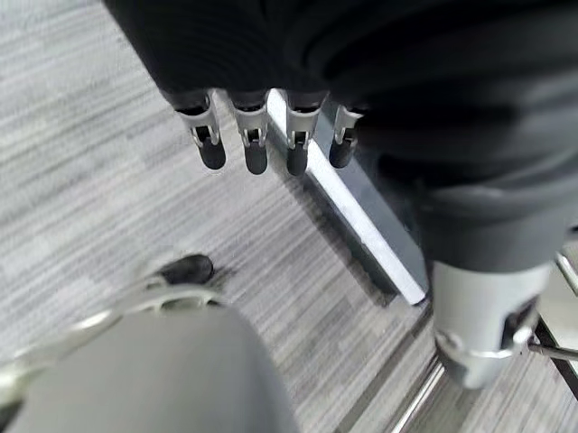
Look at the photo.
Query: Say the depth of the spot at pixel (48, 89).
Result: About 22.2 inches.
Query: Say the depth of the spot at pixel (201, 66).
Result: About 2.7 inches.
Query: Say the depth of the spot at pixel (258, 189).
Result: About 27.2 inches.
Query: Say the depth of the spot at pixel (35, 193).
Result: About 20.8 inches.
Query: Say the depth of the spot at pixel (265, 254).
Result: About 26.3 inches.
